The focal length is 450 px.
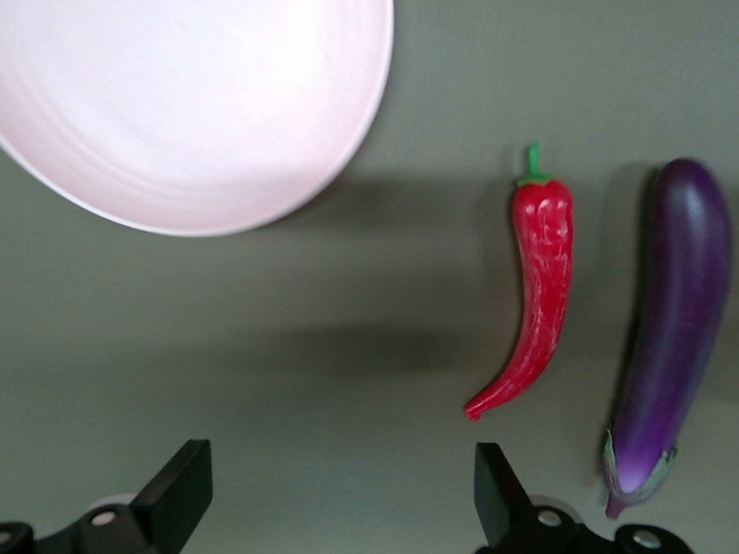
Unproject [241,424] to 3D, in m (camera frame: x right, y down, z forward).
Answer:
(-0.086, 0.093, 0.291)

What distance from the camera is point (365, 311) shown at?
0.886 ft

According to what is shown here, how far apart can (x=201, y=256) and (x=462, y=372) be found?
174 mm

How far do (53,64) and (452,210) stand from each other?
211mm

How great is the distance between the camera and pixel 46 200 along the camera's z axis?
0.783 ft

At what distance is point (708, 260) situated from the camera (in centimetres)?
24.2

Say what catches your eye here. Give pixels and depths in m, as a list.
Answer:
- chili (537, 294): 0.254 m
- pink plate (196, 104): 0.223 m

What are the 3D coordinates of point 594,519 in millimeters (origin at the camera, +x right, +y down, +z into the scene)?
(168, 181, 338)

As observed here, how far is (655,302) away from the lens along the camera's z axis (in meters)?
0.26

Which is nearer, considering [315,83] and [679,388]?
[315,83]

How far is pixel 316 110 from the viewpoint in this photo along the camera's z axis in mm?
225

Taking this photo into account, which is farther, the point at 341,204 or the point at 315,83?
the point at 341,204

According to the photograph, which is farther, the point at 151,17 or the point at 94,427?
the point at 94,427

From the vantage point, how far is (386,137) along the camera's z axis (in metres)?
0.24

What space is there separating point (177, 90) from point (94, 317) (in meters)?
0.14

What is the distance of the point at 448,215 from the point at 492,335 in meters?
0.08

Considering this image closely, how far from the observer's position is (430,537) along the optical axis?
0.33 metres

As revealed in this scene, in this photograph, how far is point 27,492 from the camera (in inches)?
11.77
